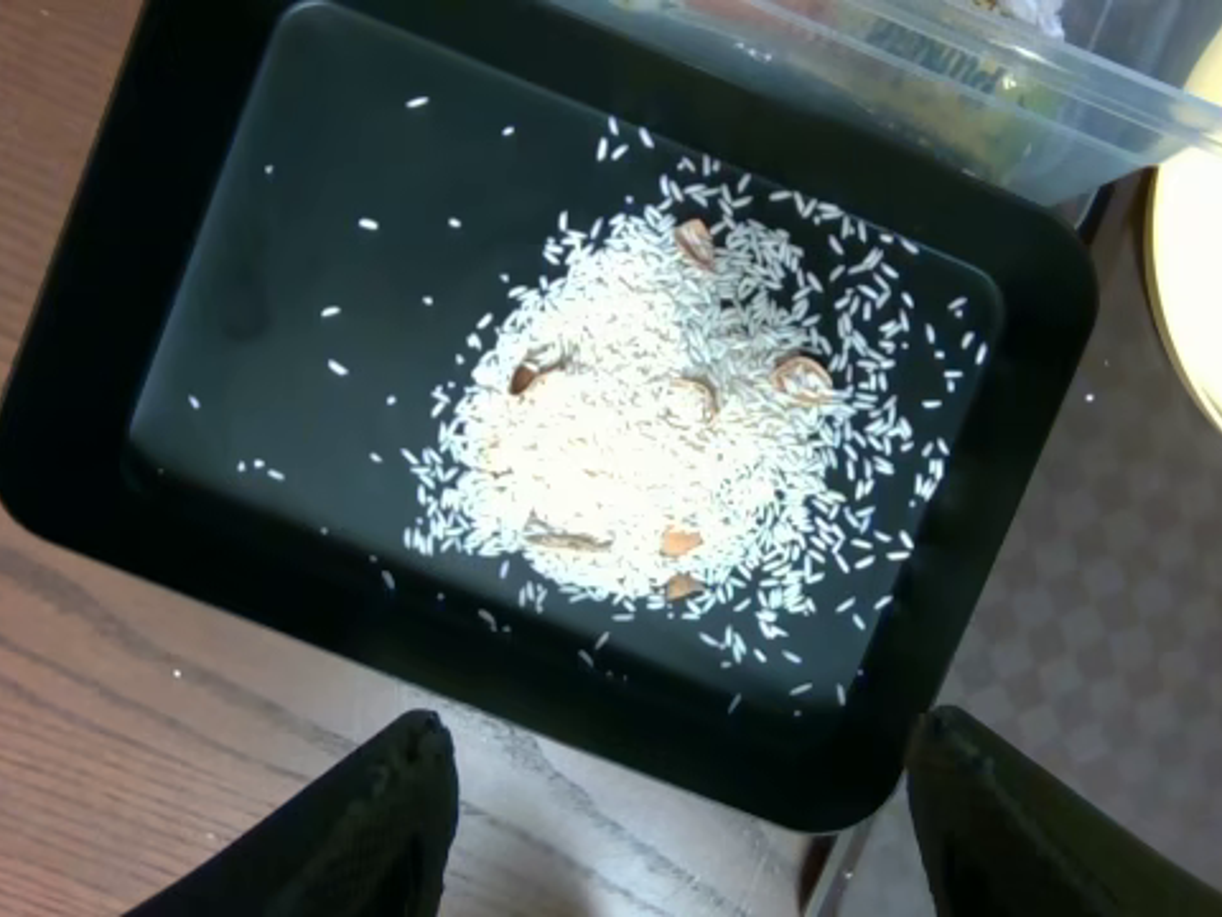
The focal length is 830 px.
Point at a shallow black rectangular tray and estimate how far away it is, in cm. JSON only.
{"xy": [202, 250], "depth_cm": 26.0}
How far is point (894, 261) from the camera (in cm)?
26.1
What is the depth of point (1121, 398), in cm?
26.4
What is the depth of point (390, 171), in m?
0.258
